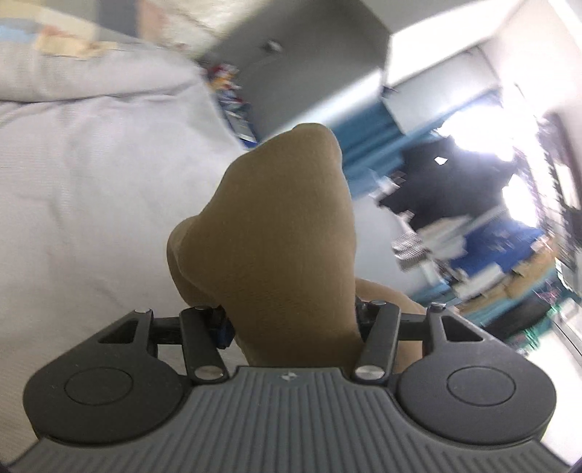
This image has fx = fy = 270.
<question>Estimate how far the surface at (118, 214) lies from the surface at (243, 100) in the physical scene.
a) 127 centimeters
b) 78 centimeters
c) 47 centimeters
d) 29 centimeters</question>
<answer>a</answer>
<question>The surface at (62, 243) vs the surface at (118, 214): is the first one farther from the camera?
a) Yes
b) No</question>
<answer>b</answer>
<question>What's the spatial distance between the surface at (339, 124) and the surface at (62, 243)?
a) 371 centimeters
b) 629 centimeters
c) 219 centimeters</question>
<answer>c</answer>
